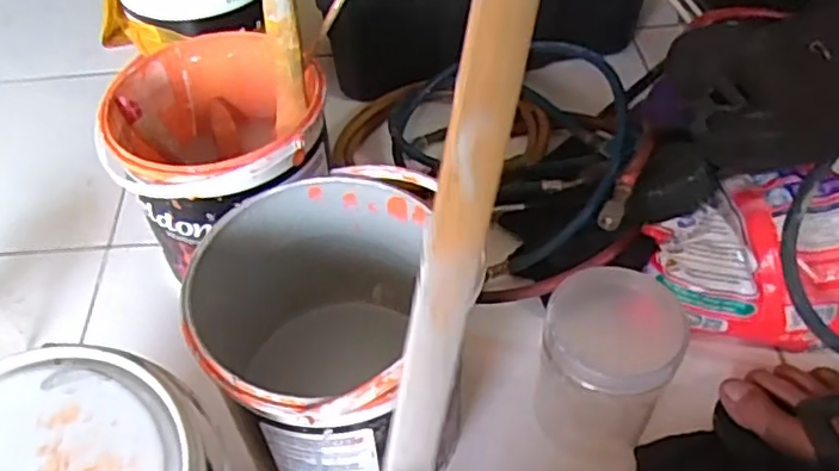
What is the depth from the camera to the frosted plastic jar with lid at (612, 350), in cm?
51.0
